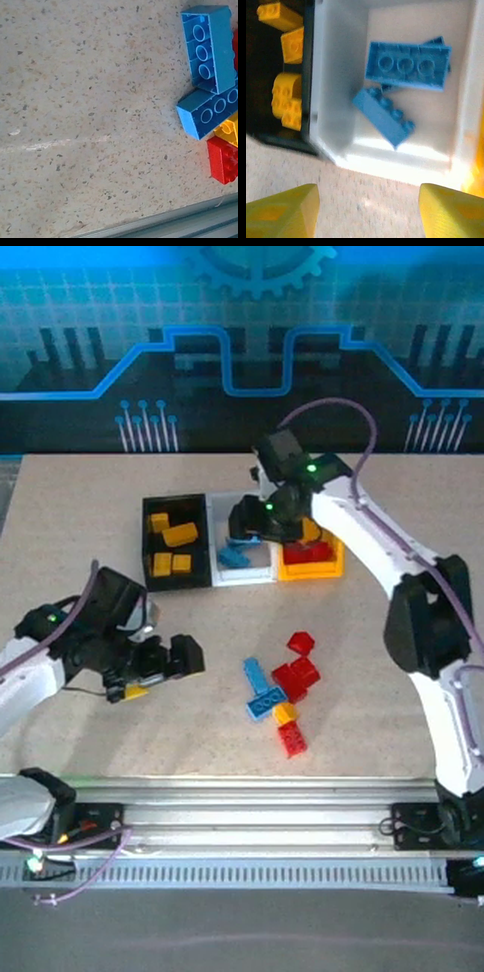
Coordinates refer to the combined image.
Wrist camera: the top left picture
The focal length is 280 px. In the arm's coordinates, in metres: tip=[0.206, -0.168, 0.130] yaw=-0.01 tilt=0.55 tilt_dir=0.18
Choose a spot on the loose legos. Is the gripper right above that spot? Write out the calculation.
Loose legos: at (224, 84)
Going straight down, the gripper lands at: (43, 114)
Gap right in the image ≈ 0.133 m
Gap up in the image ≈ 0.011 m
Image right, in the arm's axes = (cos(yaw), sin(yaw)) = (cos(-0.01), sin(-0.01)) = (1.000, -0.010)
Image up, in the arm's axes = (-sin(yaw), cos(yaw)) = (0.010, 1.000)
Move = gap right × image right + gap up × image up = 0.133 × (1.000, -0.010) + 0.011 × (0.010, 1.000) = (0.133, 0.010) m
Target = tip + move = (0.206, -0.168) + (0.133, 0.010) = (0.339, -0.158) m
Distance to move = √(0.133² + 0.010²) = 0.133 m
Lined up (within 0.02 m)? 0.133 ≥ 0.02, so no
